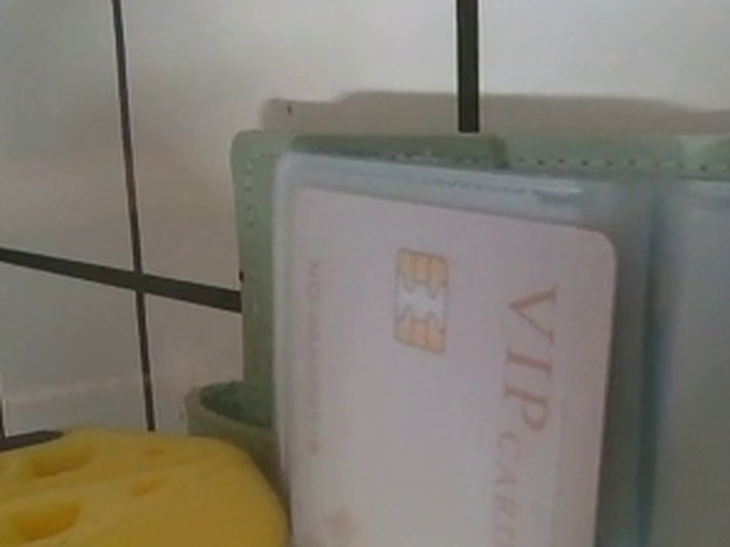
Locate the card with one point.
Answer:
(467, 415)

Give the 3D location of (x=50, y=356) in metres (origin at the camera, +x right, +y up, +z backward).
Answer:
(-0.077, -0.021, -0.250)

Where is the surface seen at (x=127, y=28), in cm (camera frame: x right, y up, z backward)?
(-4.4, 4.6, -19.6)

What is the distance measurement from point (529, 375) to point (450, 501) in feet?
0.069

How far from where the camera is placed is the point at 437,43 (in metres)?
0.125

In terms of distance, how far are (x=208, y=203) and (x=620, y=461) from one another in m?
0.102

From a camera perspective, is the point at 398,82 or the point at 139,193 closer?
the point at 398,82

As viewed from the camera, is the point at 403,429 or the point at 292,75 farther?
the point at 292,75

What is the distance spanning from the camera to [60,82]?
0.225 meters

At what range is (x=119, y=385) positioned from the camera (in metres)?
0.219

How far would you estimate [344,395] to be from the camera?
12.7 centimetres

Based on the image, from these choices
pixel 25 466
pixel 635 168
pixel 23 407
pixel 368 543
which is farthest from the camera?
pixel 23 407

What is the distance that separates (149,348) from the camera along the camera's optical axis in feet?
0.671

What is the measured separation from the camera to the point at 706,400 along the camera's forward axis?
0.297 ft

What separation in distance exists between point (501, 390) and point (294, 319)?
0.128 ft

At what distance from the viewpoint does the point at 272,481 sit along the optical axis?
14.8 centimetres

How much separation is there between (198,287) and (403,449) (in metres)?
0.077

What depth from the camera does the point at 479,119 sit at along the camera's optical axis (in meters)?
0.120
